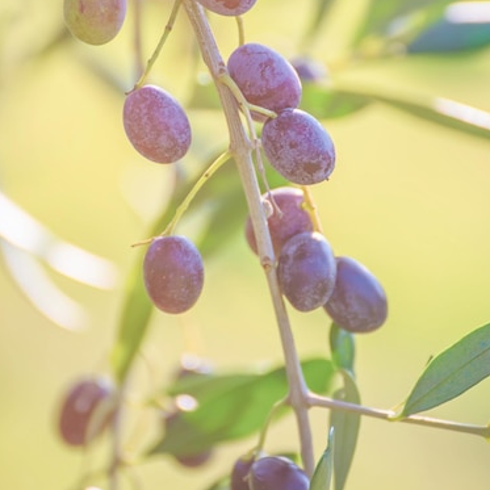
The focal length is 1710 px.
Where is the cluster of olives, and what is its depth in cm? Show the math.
Position in the image: (318, 267)
Opposite edges: (262, 196), (373, 329)
Span in pixels = sqrt((373 - 262)^2 + (329 - 196)^2) = 173 px
Physical span: about 4.2 cm
Depth = focal length * physical span / span in pixels = 1710 * 4.2 / 173 = 41.5 cm
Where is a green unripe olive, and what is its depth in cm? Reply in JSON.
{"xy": [95, 4], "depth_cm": 37.7}
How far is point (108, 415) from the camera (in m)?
0.551
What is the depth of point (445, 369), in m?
0.411
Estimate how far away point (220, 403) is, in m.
0.523
